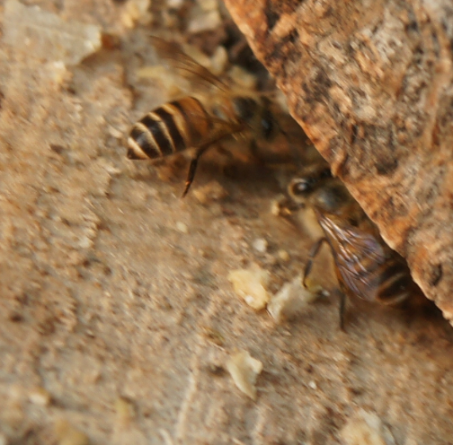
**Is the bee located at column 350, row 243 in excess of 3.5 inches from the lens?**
No.

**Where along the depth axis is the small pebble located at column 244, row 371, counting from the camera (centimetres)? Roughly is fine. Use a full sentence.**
The camera is separated from the small pebble located at column 244, row 371 by 5 centimetres.

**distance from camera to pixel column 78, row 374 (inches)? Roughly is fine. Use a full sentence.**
Pixel column 78, row 374 lies at roughly 2 inches from the camera.

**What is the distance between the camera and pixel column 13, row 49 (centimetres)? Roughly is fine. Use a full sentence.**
The camera sees pixel column 13, row 49 at a depth of 6 centimetres.

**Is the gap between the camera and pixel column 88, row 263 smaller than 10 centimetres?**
Yes.

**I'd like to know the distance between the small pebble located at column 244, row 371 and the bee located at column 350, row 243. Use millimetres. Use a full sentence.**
The vector from the small pebble located at column 244, row 371 to the bee located at column 350, row 243 has a length of 14 millimetres.

